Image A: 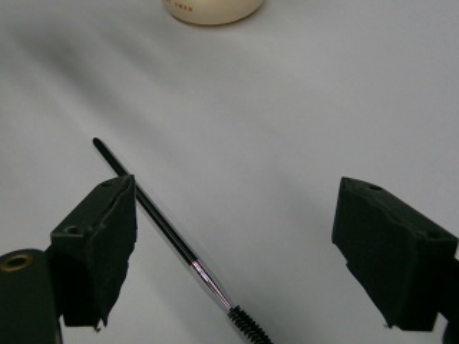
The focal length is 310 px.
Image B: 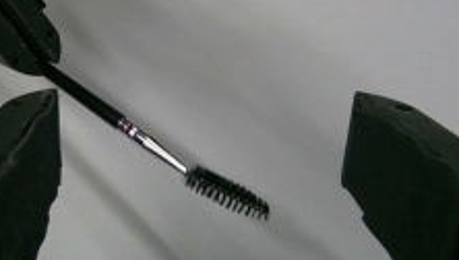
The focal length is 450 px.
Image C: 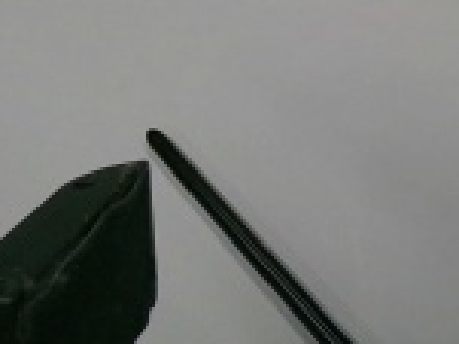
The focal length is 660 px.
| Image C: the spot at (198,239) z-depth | 7.2 in |
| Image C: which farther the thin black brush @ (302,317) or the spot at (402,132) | the spot at (402,132) |
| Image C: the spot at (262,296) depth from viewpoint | 6.6 in |
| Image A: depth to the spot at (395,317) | 3.0 in |
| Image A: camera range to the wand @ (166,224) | 7.0 in |
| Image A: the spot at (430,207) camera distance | 7.2 in |
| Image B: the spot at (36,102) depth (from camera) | 3.3 in |
